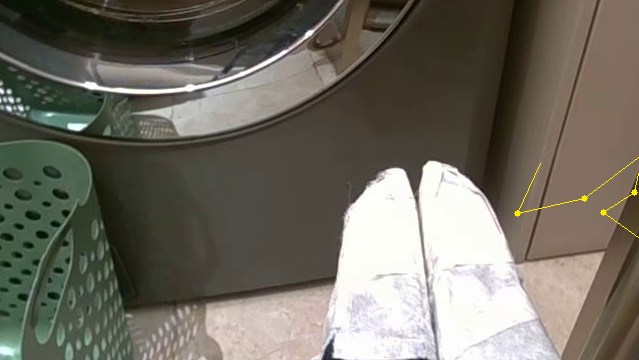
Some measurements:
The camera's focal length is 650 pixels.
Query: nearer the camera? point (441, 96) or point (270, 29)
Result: point (270, 29)
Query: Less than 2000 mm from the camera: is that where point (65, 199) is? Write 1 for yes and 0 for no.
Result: 1
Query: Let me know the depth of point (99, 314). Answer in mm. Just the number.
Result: 659
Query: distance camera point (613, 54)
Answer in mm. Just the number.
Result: 647
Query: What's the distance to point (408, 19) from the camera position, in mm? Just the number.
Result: 612
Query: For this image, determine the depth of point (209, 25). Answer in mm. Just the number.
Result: 595
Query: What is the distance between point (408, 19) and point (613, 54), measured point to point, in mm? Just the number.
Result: 219
